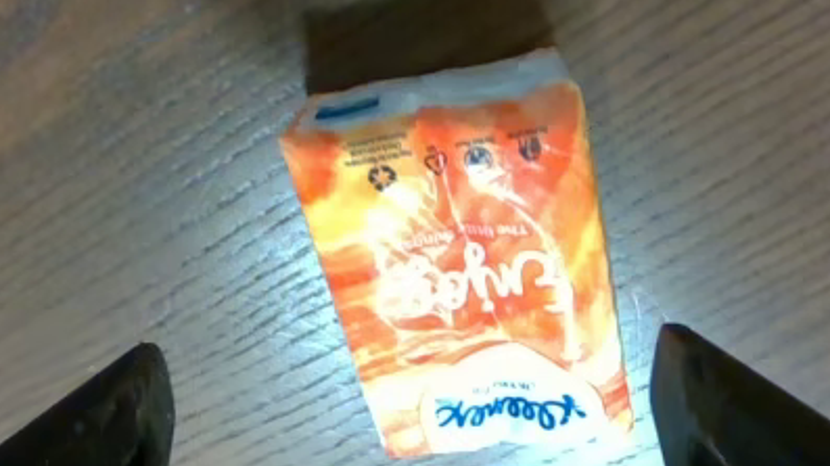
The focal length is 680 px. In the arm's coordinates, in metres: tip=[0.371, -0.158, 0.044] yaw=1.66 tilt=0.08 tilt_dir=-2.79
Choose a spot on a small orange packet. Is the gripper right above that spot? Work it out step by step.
Small orange packet: at (435, 159)
Spot straight below the gripper: (398, 298)
Offset right in the image ≈ 0.006 m
Offset up in the image ≈ 0.027 m
Image right, in the arm's axes = (cos(yaw), sin(yaw)) = (cos(1.66), sin(1.66)) = (-0.089, 0.996)
Image up, in the arm's axes = (-sin(yaw), cos(yaw)) = (-0.996, -0.089)
Move = offset right × image right + offset up × image up = 0.006 × (-0.089, 0.996) + 0.027 × (-0.996, -0.089) = (-0.027, 0.004) m
Target = tip + move = (0.371, -0.158) + (-0.027, 0.004) = (0.344, -0.154) m
Length of the move = √((-0.027)² + 0.004²) = 0.027 m
Lined up (within 0.02 m)? 0.027 ≥ 0.02, so no
